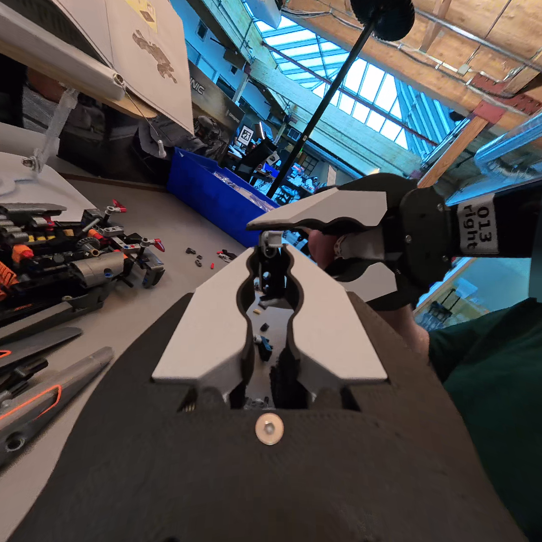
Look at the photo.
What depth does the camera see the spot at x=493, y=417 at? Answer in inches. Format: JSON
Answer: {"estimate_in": 8.6}
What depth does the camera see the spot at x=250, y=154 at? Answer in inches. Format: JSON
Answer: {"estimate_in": 91.7}
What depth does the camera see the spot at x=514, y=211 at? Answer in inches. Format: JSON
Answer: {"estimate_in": 5.3}
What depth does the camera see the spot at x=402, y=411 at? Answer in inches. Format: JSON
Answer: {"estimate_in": 2.2}
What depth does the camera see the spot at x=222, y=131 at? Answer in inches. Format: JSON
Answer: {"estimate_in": 25.4}
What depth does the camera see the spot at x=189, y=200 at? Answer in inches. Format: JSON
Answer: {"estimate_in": 22.1}
